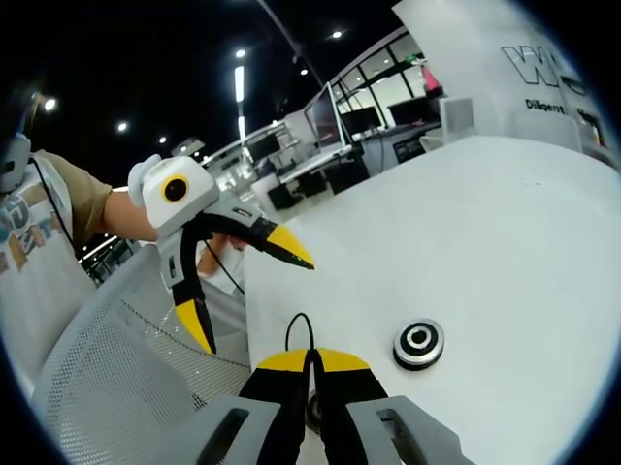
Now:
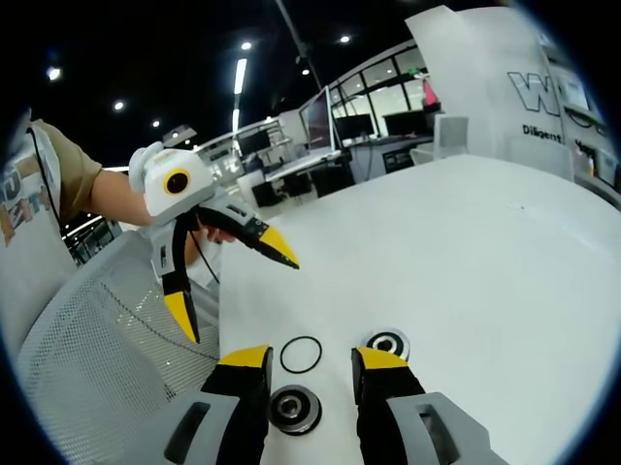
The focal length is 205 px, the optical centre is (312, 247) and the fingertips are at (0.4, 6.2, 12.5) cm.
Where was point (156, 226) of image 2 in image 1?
[163, 237]
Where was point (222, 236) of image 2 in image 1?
[236, 243]
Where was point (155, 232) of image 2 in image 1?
[163, 243]
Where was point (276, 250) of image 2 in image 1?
[285, 250]
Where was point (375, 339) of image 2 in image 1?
[408, 330]
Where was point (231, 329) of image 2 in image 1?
[258, 335]
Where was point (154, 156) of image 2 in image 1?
[152, 167]
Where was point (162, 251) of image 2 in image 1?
[170, 261]
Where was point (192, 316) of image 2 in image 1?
[206, 324]
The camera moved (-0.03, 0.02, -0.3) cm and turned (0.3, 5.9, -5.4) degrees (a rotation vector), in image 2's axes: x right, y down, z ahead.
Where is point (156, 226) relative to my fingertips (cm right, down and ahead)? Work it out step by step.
Match in image 1: (163, 237)
Lens distortion: too large to triangulate
Depth ≈ 17.5 cm
Right of the camera ≈ -16.9 cm
Down from the camera ≈ -2.3 cm
From the fingertips = (right, down, depth) − fingertips = (-16.9, -2.3, 17.5) − (0.4, 6.2, 12.5) = (-17.3, -8.5, 5.0) cm
Would the fingertips close on that exact spot? no
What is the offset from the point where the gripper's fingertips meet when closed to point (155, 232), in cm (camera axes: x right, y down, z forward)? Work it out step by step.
Match in image 1: (163, 243)
Lens distortion: too large to triangulate
Depth ≈ 17.3 cm
Right of the camera ≈ -16.8 cm
Down from the camera ≈ -1.6 cm
From the fingertips = (right, down, depth) − fingertips = (-16.8, -1.6, 17.3) − (0.4, 6.2, 12.5) = (-17.2, -7.8, 4.8) cm
Would the fingertips close on that exact spot? no
